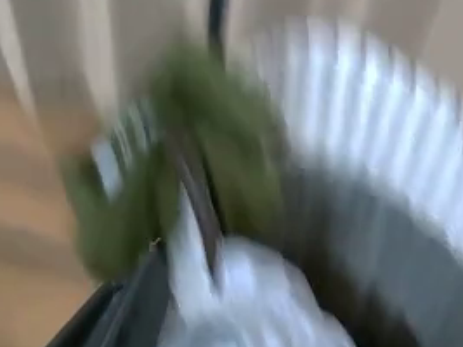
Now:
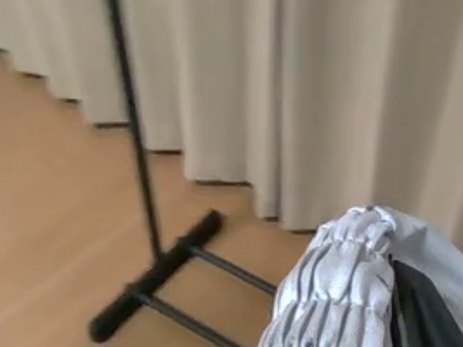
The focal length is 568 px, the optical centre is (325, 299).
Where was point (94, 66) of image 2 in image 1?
out of view
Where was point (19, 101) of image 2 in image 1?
out of view
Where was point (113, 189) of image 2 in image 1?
out of view
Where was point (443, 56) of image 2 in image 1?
out of view
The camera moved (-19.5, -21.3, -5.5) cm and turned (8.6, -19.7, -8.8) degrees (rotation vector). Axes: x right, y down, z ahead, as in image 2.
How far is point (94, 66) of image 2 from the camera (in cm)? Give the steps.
In image 1: out of view, so can't triangulate
Estimated depth ≈ 115.0 cm
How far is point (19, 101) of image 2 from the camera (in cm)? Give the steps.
In image 1: out of view, so can't triangulate
Estimated depth ≈ 139.2 cm
